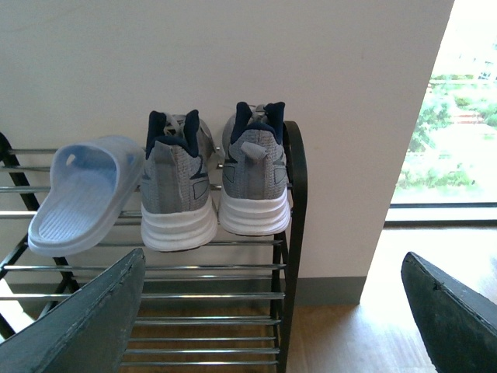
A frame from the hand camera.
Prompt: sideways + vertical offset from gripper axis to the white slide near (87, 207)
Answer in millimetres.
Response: 193 left / 124 down

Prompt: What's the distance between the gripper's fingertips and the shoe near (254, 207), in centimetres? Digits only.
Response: 21

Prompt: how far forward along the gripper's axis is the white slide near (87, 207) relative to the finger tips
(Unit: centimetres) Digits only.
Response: 22

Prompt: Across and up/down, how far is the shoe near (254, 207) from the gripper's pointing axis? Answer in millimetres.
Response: 3 left / 99 down

